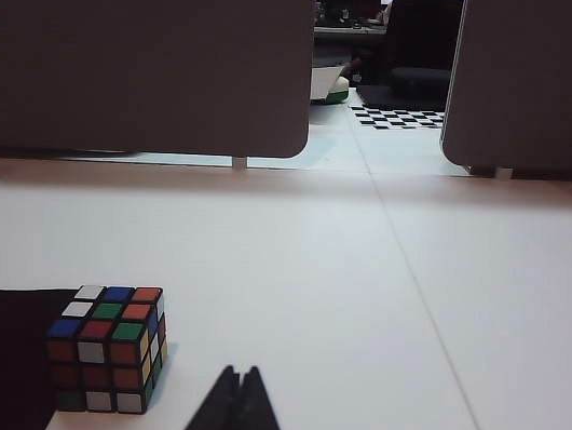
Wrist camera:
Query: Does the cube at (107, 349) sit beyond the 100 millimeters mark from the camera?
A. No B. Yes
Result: B.
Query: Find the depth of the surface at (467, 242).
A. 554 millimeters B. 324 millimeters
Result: A.
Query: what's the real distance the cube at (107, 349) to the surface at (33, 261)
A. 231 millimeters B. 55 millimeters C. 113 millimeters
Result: A.
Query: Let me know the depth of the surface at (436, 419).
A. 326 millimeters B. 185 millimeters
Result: A.
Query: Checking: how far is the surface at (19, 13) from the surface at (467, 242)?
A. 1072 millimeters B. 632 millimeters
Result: B.
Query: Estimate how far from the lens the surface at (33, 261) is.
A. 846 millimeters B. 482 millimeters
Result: B.
